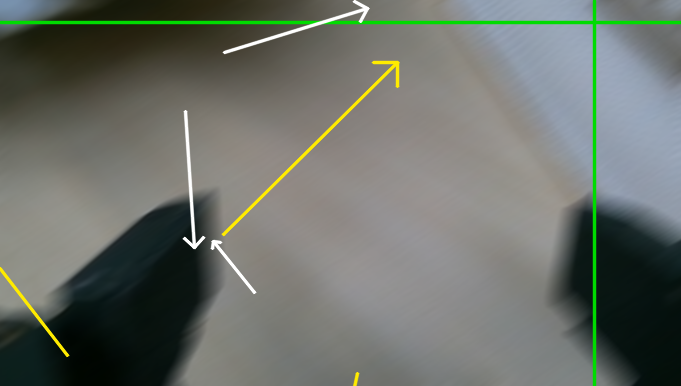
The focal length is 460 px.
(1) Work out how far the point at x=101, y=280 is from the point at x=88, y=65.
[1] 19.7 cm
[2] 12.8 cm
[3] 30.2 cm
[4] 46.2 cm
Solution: [1]
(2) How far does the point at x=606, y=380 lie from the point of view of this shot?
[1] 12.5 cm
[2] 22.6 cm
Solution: [1]
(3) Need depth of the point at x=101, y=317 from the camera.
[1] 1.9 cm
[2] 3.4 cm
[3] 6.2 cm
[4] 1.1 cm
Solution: [3]
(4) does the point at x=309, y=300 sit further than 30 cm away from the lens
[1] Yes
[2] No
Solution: [2]
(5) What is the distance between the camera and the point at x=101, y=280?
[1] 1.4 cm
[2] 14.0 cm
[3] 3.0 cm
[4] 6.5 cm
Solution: [4]
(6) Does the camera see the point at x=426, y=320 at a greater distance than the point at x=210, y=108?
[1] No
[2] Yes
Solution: [1]
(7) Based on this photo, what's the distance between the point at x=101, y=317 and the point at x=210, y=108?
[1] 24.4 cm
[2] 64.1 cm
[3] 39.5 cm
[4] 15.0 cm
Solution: [4]
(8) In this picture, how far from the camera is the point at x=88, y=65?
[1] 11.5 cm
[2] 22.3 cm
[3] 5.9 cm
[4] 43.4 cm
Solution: [2]
